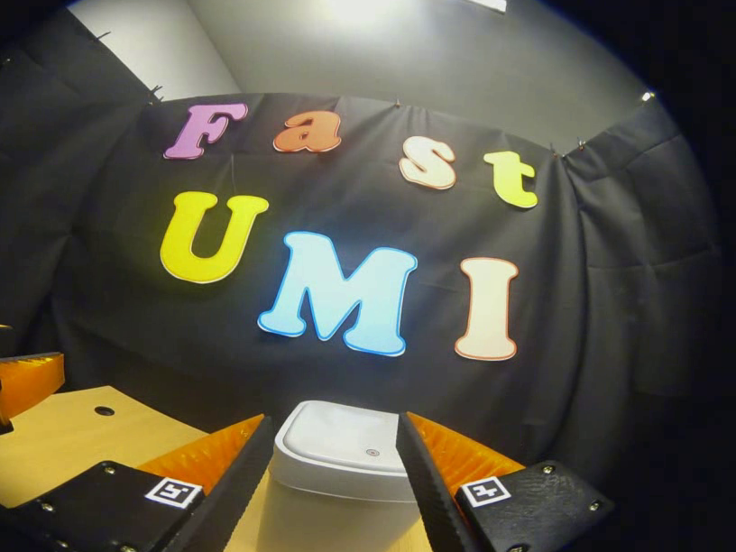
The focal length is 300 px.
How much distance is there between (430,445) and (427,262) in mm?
641

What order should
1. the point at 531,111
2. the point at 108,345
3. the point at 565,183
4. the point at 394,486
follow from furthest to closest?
the point at 531,111
the point at 565,183
the point at 108,345
the point at 394,486

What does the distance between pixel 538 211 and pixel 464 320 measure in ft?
1.66

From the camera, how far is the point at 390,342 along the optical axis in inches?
25.48

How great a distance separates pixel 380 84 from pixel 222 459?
1.55 meters

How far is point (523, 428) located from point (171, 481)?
2.764ft

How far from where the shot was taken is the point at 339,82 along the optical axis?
112.9 cm

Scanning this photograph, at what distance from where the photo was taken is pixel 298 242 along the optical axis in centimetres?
70.6

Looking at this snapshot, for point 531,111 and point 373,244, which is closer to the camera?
point 373,244

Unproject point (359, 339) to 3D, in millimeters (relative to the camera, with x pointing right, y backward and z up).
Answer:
(-18, -644, -165)

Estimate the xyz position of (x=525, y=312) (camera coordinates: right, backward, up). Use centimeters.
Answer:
(43.2, -69.6, -10.4)

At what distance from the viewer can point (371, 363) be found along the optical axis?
2.069 feet

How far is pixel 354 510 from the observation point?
0.638 feet

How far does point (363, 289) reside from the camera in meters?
0.68

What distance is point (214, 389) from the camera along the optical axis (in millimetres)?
575

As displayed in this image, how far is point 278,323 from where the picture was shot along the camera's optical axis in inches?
25.11

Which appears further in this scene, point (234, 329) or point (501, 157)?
point (501, 157)
